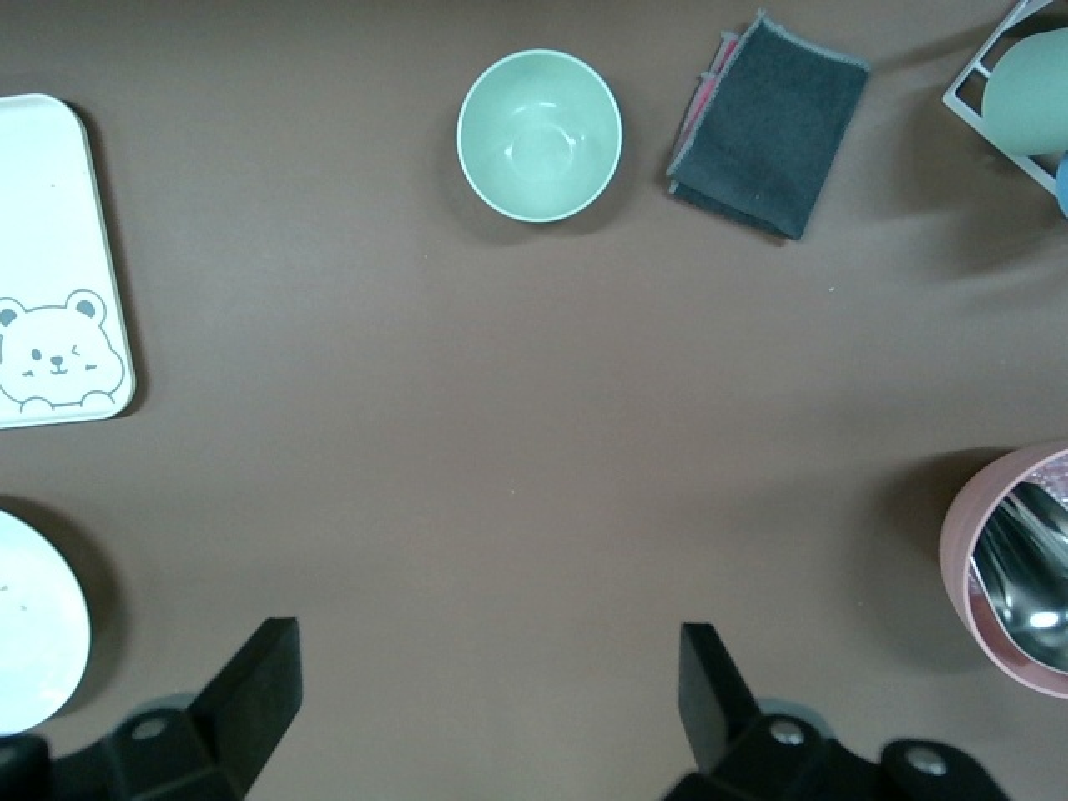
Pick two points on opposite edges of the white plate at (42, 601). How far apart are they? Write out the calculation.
Real size: about 16.1 cm
Opposite edges: (45, 541), (45, 720)
Size in the image = 720 - 541 = 179 px
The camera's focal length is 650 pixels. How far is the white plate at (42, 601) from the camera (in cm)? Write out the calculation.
Depth = focal length * real size / size in the image = 650 * 16.1 / 179 = 58.5 cm
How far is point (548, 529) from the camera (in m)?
0.57
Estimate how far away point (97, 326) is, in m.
0.55
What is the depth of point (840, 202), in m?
0.52
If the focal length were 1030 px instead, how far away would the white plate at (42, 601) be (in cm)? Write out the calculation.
Depth = focal length * real size / size in the image = 1030 * 16.1 / 179 = 92.6 cm
